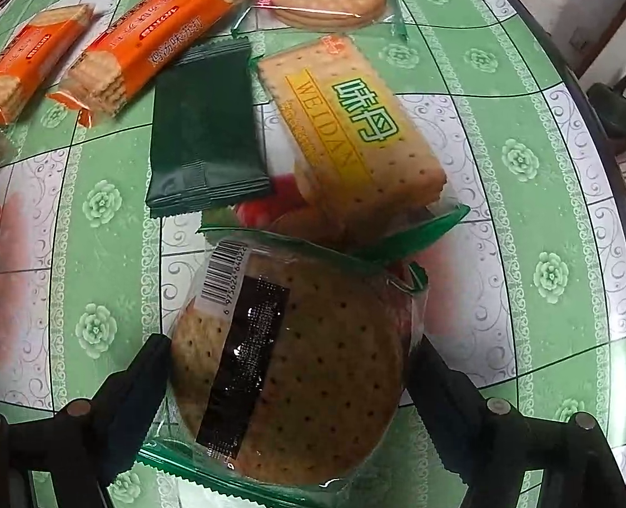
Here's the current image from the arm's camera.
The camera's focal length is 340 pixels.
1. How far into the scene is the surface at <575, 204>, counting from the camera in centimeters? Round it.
13cm
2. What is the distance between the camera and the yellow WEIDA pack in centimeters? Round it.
12cm
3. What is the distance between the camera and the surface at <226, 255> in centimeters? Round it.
9cm
